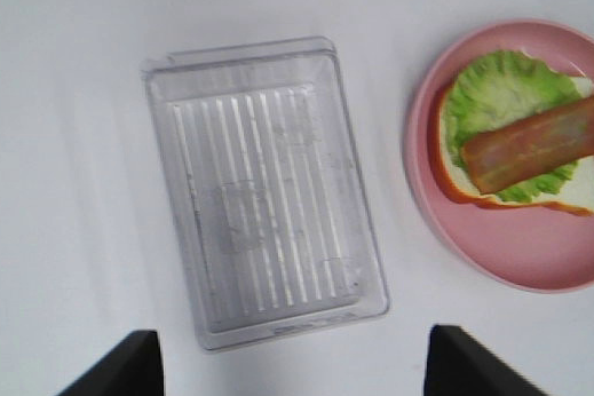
Would the sandwich remain out ahead of the end effector after it moves 20 inches forward? Yes or no?
no
Relative to the gripper, how far over to the left or right is the sandwich?
7.0 inches to the right
